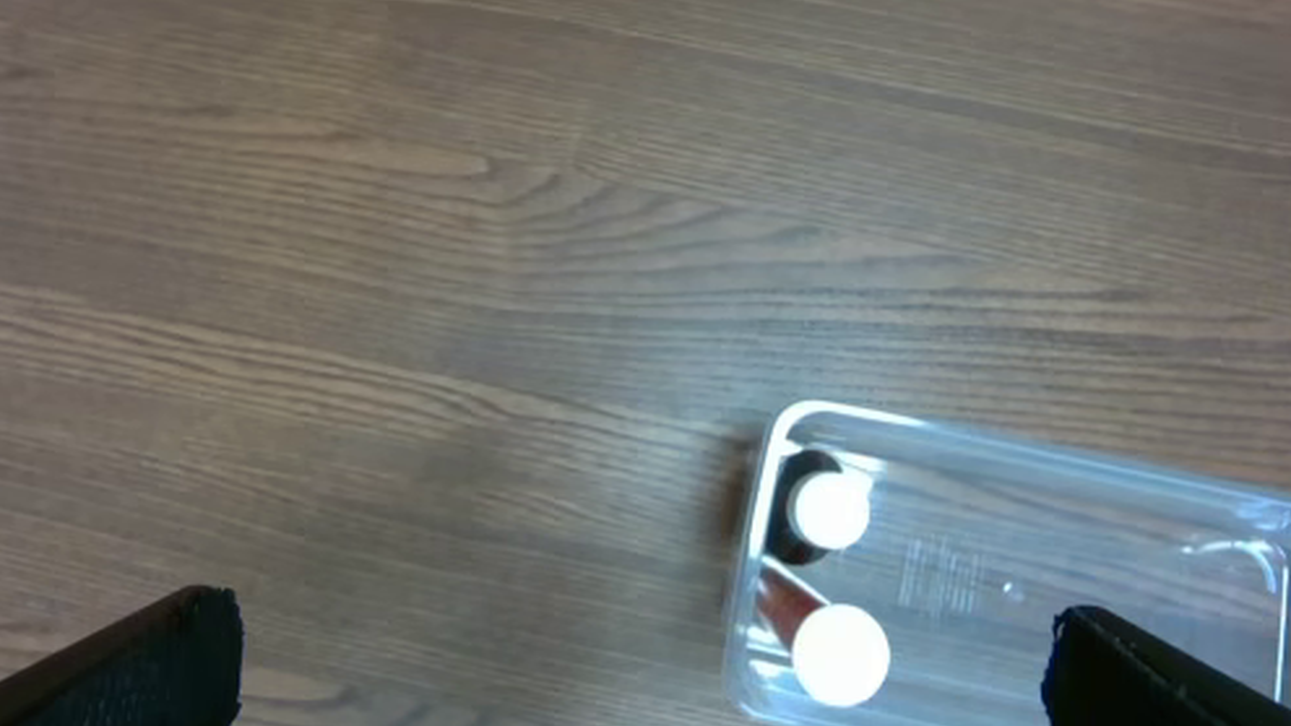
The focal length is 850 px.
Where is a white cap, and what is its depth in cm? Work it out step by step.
Position in the image: (842, 651)
Endpoints: (840, 605), (840, 706)
Size in the image = 706 - 605 = 101 px
Actual size: about 3.5 cm
Depth = focal length * actual size / size in the image = 850 * 3.5 / 101 = 29.5 cm
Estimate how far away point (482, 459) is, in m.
0.44
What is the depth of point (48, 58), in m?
0.46
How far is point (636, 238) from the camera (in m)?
0.46
